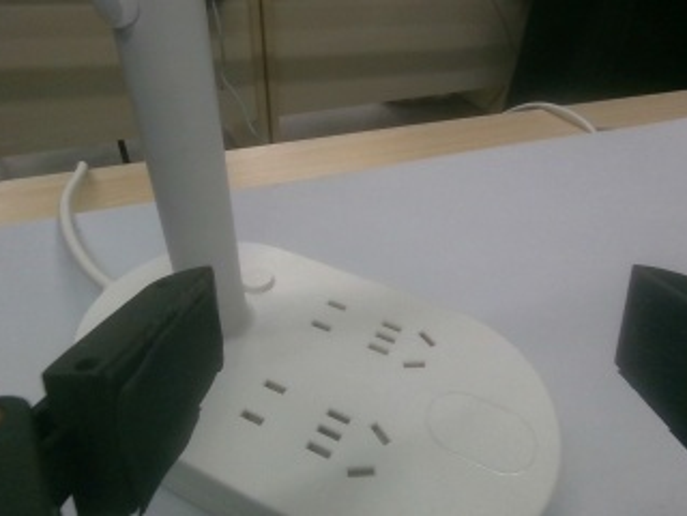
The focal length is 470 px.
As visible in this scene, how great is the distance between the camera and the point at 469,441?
14.4 centimetres

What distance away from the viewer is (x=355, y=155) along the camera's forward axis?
15.85 inches

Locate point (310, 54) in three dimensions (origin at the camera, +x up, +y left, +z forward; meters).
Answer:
(0.592, 0.095, 1.365)

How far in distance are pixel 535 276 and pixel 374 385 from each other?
0.14m

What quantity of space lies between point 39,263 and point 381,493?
220mm

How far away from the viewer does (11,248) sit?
0.865 feet

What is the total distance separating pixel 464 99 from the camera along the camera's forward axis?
2.02m

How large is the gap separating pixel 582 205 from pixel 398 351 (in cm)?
21.5

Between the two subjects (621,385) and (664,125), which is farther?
(664,125)

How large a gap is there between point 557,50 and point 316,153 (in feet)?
4.26

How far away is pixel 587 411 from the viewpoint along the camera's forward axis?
0.19 meters

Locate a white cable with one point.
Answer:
(69,231)

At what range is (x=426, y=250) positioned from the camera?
270mm

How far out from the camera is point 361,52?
1.42 m

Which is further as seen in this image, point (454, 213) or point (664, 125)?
point (664, 125)

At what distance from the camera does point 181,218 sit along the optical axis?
0.467 feet

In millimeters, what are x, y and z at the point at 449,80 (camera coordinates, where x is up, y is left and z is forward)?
(619, -373, 1605)

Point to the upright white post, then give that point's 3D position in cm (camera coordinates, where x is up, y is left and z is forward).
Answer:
[183,162], at (2.6, 4.4, 13.1)

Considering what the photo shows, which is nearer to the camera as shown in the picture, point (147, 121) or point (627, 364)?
point (627, 364)
